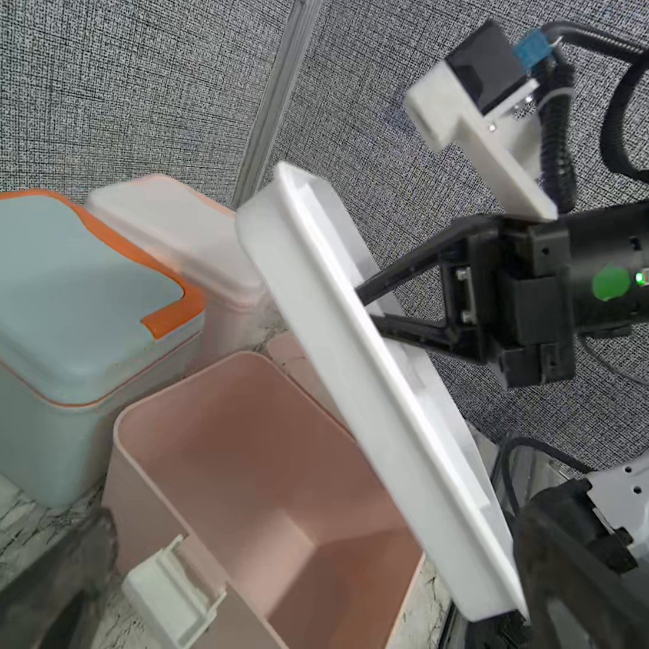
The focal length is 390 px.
- wrist frame vert delta from the tool axis to the white latch at (177, 611): 13.8 centimeters down
- the white latch at (177, 611) lateral position vs fingertips: 6.7 centimeters to the left
- approach-axis distance from the gripper tips to the white latch at (177, 611): 5.3 centimeters
